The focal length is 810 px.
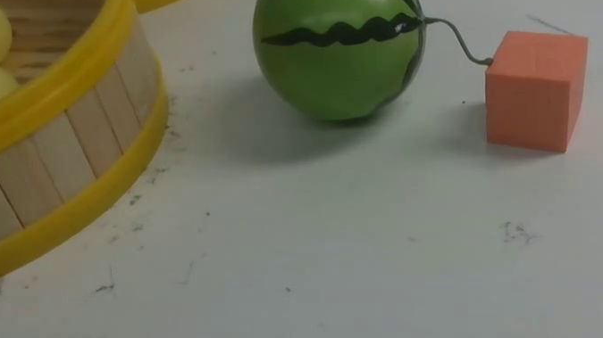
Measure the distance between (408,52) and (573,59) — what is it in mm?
66

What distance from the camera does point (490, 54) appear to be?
1.321 feet

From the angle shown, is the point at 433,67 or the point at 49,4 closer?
the point at 433,67

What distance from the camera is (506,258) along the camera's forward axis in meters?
0.296

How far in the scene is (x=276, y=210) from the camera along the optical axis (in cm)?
34.0

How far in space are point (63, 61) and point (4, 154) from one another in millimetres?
44

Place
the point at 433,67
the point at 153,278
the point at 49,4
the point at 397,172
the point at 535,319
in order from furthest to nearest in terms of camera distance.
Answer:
the point at 49,4
the point at 433,67
the point at 397,172
the point at 153,278
the point at 535,319

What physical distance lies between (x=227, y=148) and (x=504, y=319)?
0.532 feet

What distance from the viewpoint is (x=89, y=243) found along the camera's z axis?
34.5cm

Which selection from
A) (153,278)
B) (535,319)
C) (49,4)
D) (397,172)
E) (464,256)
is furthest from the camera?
(49,4)

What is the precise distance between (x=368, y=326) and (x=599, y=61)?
186 millimetres

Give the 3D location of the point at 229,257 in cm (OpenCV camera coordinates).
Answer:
(-2.9, 3.5, 32.4)

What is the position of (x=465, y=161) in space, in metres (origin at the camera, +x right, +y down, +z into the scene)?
(0.070, -0.003, 0.343)

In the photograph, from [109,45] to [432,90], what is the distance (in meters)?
0.148

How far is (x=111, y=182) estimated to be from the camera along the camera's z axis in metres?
0.360

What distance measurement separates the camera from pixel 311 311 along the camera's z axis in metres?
0.293

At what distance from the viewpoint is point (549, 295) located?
0.911ft

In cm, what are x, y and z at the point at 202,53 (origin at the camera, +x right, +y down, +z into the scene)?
(-5.4, -6.3, 45.4)

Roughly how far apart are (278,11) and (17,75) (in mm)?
148

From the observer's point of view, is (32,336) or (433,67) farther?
(433,67)

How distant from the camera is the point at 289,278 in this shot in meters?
0.308

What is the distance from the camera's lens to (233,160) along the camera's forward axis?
1.226 feet

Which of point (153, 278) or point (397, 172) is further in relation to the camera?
point (397, 172)
